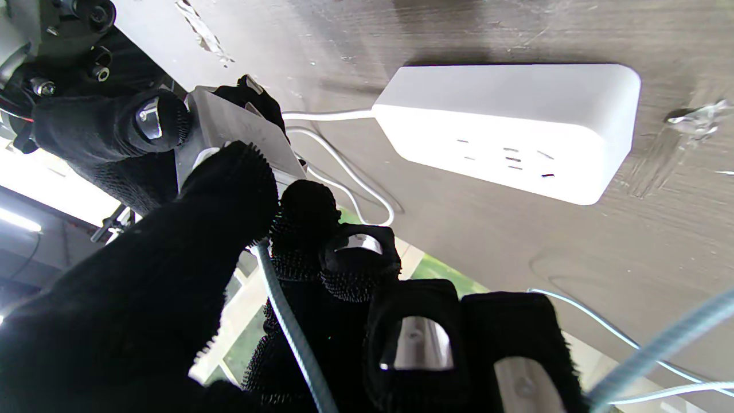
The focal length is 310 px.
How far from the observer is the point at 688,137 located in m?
0.11

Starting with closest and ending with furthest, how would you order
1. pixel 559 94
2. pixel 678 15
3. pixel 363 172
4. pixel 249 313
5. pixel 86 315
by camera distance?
1. pixel 86 315
2. pixel 678 15
3. pixel 559 94
4. pixel 363 172
5. pixel 249 313

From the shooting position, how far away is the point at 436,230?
0.43 m

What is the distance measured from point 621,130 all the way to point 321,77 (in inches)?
8.69

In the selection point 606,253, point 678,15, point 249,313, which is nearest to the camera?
point 678,15

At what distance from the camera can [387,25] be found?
0.17 meters

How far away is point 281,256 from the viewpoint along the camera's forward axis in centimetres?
11.5

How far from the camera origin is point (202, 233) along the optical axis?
0.07 meters

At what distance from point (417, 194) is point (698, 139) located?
0.843 ft

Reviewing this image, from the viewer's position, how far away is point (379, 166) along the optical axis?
0.36 meters

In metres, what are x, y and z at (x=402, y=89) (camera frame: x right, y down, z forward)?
(0.023, -0.070, 0.168)

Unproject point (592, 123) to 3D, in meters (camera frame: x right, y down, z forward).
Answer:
(0.077, -0.032, 0.102)

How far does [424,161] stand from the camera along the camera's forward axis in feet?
0.63

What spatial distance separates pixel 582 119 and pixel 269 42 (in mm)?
259

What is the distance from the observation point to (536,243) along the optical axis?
26.5 centimetres

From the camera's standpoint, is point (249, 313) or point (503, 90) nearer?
point (503, 90)

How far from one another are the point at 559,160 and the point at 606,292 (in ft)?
0.66

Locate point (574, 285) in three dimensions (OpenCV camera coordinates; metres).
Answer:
(0.196, 0.060, 0.282)

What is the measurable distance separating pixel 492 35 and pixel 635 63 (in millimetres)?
52

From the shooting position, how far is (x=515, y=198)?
0.23 meters

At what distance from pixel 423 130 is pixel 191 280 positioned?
0.447 feet

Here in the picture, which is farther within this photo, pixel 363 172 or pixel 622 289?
pixel 363 172

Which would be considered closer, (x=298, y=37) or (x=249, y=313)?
(x=298, y=37)
